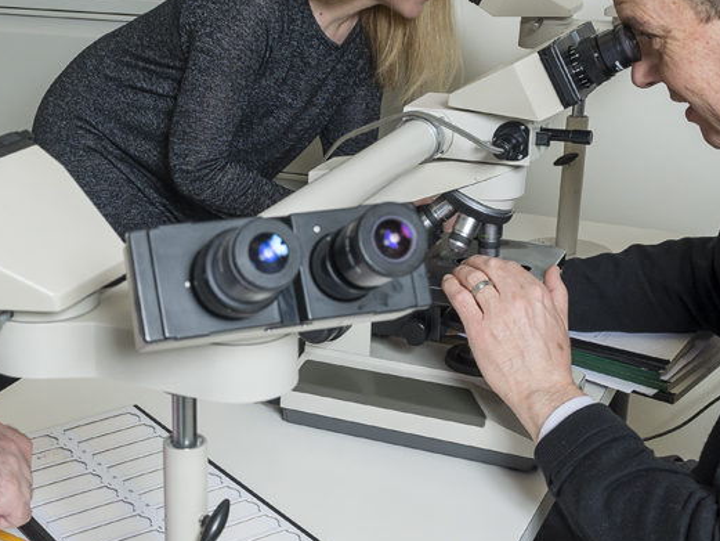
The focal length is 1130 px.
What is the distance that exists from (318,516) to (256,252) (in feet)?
1.96

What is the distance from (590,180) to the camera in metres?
2.66

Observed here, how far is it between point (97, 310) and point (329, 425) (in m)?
0.66

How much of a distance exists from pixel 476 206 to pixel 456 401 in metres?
0.25

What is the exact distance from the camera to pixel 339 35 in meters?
2.20

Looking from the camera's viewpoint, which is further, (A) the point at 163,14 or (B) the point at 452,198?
(A) the point at 163,14

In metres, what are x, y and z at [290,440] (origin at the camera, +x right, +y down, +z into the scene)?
(-0.08, 0.20, 1.35)

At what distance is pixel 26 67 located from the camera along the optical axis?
120 inches

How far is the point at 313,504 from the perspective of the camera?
122 centimetres

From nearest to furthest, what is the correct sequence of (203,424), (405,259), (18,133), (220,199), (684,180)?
(405,259)
(18,133)
(203,424)
(220,199)
(684,180)

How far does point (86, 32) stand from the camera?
2965 millimetres

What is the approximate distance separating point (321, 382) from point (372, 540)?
0.29 meters

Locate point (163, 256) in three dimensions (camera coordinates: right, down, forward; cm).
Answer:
(-12, -1, 68)

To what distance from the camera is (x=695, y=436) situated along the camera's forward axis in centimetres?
269

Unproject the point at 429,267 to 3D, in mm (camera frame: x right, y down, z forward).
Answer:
(93, -4, 1555)

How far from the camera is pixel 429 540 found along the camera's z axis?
3.81 feet

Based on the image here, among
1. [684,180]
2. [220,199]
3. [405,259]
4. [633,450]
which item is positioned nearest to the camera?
[405,259]

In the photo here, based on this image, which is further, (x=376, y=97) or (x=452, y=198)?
(x=376, y=97)

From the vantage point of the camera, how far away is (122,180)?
2.16 metres

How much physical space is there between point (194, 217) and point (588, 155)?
0.96m

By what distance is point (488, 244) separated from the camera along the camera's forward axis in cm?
154

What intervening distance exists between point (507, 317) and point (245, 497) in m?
0.37

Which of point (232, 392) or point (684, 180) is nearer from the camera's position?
point (232, 392)
